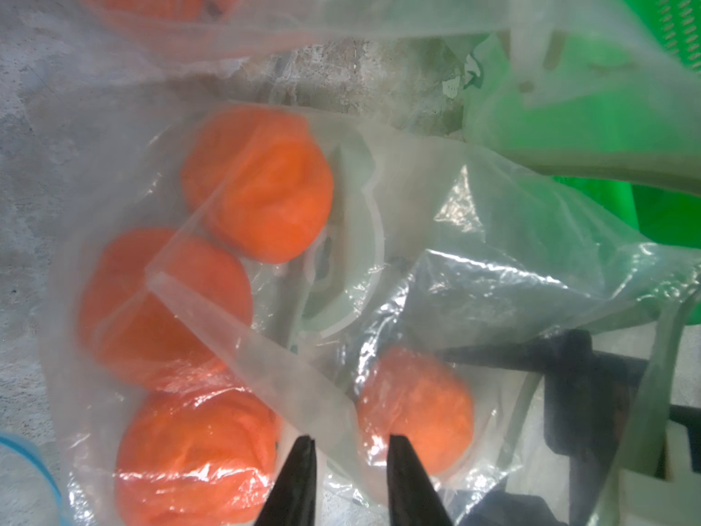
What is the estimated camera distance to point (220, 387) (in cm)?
16.0

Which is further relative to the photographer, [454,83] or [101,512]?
[454,83]

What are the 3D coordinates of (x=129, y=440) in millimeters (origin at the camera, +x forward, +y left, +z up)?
(141, 103, -78)

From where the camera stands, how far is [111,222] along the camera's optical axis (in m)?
0.175

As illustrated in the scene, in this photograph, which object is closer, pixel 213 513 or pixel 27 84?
pixel 213 513

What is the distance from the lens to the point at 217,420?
5.91 inches

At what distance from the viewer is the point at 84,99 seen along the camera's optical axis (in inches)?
6.80

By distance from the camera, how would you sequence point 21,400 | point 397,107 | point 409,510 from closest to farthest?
point 409,510 < point 21,400 < point 397,107

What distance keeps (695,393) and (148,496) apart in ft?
1.685

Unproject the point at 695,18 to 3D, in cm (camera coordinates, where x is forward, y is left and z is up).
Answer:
(27.8, -30.6, 20.3)

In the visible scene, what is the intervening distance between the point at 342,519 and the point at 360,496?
0.061ft

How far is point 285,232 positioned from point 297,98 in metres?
0.097

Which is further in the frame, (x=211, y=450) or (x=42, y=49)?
(x=42, y=49)

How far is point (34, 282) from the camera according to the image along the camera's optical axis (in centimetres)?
16.5

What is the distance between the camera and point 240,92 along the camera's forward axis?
0.196 m

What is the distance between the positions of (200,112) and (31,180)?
0.093 metres

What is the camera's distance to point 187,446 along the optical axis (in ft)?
0.464

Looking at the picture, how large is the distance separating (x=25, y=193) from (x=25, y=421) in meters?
0.114

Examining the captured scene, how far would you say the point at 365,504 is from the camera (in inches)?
8.63

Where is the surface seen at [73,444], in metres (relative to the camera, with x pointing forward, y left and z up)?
(0.169, 0.154, -0.095)

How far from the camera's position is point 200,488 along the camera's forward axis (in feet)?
0.456

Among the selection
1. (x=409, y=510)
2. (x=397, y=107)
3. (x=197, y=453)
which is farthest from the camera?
(x=397, y=107)

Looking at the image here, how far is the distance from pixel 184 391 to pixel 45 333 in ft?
0.281
